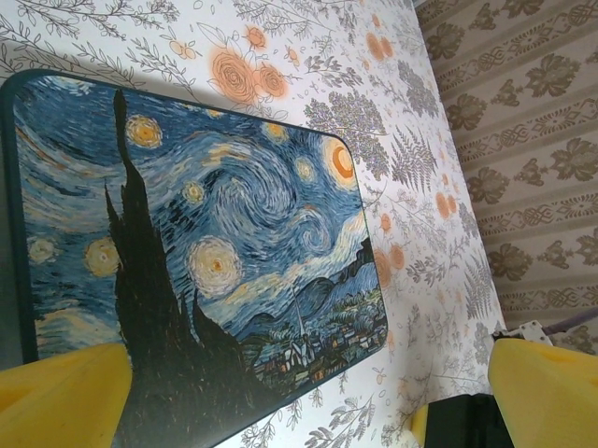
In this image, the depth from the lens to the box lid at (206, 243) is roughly 13.8 centimetres.
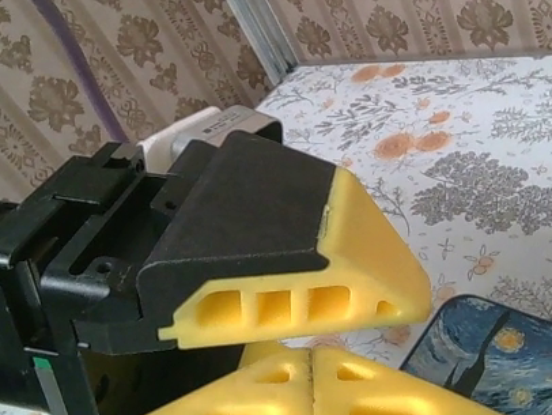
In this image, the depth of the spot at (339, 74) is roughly 71.0 centimetres.
